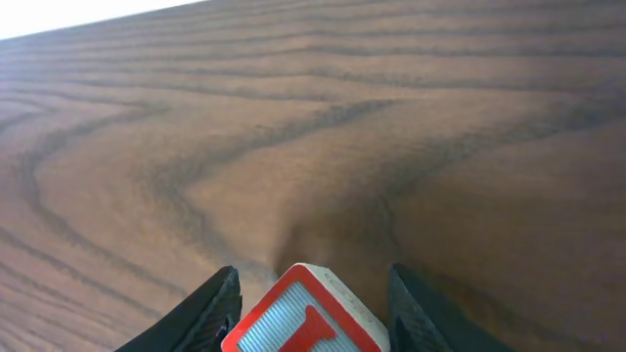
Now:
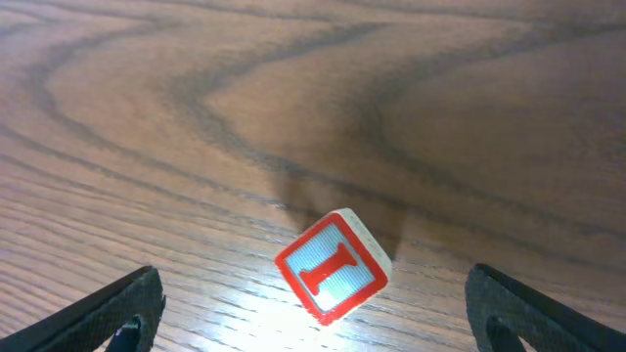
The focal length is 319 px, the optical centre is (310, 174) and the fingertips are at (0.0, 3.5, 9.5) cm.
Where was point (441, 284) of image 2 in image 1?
out of view
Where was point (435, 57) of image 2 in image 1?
[459, 139]
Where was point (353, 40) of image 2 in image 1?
[355, 121]
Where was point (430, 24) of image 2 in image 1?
[448, 100]
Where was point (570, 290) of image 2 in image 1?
out of view
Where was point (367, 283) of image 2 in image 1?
out of view
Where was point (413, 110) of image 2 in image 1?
[434, 207]
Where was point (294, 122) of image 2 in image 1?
[284, 220]
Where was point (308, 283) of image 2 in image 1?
out of view
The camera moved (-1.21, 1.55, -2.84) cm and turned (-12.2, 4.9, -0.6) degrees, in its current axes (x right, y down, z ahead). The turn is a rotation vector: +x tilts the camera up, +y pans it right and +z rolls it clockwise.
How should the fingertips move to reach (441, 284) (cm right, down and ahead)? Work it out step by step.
Match in image 1: out of view, so can't triangulate
Depth by eye ≈ 12.4 cm
Right of the camera = (x - centre x) * depth / focal length = (441 - 310) * 12.4 / 319 = 5.1 cm
Down from the camera = (y - centre y) * depth / focal length = (284 - 174) * 12.4 / 319 = 4.3 cm
From the fingertips = (right, down, depth) - fingertips = (5.1, 4.3, 12.4) - (0.0, 3.5, 9.5) = (5.1, 0.8, 2.9) cm
Between the fingers? no
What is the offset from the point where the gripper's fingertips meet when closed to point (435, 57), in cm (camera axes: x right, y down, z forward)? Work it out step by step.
Match in image 1: (459, 139)
Lens distortion: small, but there's too little parallax to triangulate reliably
Depth by eye ≈ 13.0 cm
Right of the camera = (x - centre x) * depth / focal length = (435 - 310) * 13.0 / 319 = 5.1 cm
Down from the camera = (y - centre y) * depth / focal length = (57 - 174) * 13.0 / 319 = -4.8 cm
From the fingertips = (right, down, depth) - fingertips = (5.1, -4.8, 13.0) - (0.0, 3.5, 9.5) = (5.1, -8.3, 3.5) cm
Between the fingers? no
